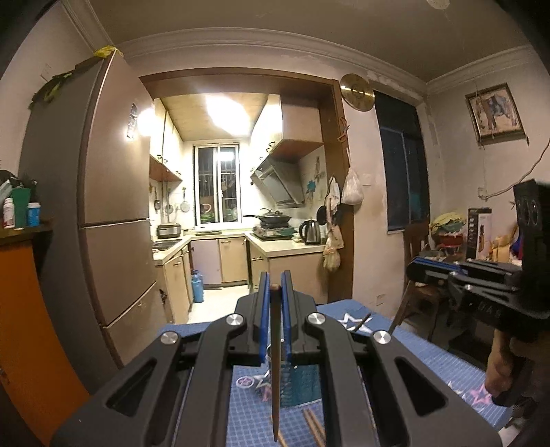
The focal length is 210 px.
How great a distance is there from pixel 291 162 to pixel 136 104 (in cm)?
176.8

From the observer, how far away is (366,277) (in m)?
1.499

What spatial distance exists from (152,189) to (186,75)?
6.312 ft

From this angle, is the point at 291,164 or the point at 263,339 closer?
the point at 263,339

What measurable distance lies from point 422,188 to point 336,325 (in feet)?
7.657

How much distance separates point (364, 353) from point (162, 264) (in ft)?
5.261

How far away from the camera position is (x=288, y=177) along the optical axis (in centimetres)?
220.4

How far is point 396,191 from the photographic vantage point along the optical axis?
163.6cm

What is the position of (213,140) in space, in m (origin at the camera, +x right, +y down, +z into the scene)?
(-1.043, -1.448, 3.173)

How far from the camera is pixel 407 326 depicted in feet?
4.887

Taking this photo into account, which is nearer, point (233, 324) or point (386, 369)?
point (386, 369)

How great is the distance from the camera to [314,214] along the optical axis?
2.003m

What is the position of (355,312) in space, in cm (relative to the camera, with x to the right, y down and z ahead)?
(28.9, 30.9, 69.2)

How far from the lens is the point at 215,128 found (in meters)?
2.685

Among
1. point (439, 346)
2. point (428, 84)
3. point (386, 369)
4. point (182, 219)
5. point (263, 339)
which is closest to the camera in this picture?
point (386, 369)

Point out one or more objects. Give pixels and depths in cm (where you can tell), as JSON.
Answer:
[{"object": "blue mesh utensil holder", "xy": [298, 387]}, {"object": "dark wooden chopstick", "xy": [275, 361], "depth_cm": 12.4}, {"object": "wooden chair", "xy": [416, 239], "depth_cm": 161.7}]

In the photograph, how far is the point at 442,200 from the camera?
173.6 centimetres

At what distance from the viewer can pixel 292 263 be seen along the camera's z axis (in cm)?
162.2
